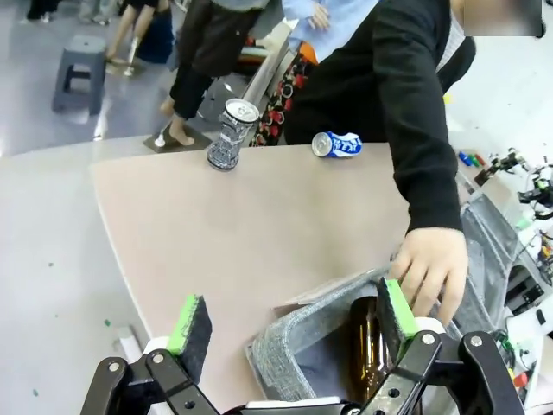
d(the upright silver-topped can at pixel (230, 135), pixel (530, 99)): 3.24 meters
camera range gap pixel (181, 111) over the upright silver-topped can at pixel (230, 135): 1.14 meters
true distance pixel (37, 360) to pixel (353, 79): 1.37 meters
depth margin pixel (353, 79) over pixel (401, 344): 0.68 meters
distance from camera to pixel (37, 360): 0.78 meters
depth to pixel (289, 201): 0.53 meters
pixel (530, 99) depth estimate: 2.19 meters
